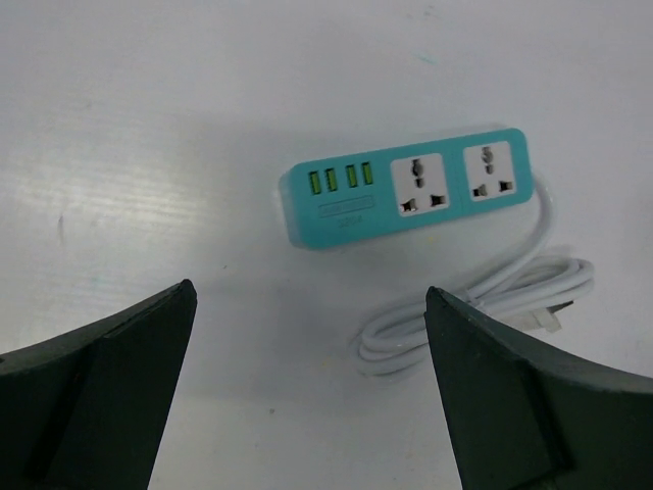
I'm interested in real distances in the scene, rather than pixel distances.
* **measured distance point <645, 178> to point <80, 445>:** 39.9 centimetres
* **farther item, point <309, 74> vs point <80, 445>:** Point <309, 74>
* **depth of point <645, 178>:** 31.6 centimetres
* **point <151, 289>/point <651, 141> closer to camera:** Point <151, 289>
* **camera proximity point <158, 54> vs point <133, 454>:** Point <133, 454>
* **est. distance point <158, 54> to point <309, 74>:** 8.8 centimetres
